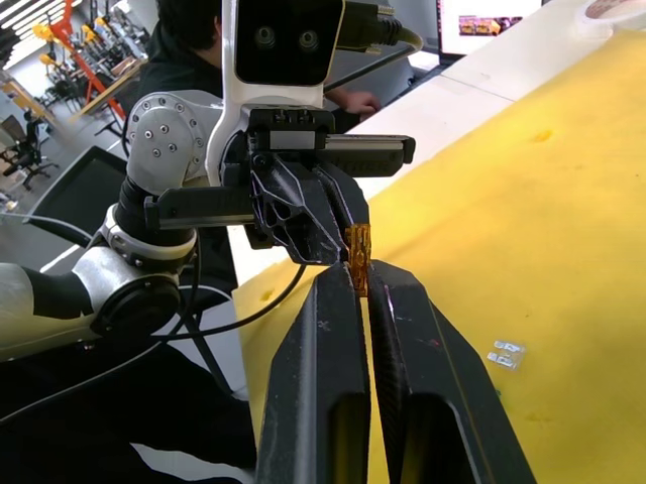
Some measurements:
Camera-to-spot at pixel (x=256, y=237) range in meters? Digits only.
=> 0.174
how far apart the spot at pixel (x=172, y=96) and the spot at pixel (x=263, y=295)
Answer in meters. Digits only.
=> 0.224
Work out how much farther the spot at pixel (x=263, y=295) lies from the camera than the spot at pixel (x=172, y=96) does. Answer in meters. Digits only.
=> 0.165
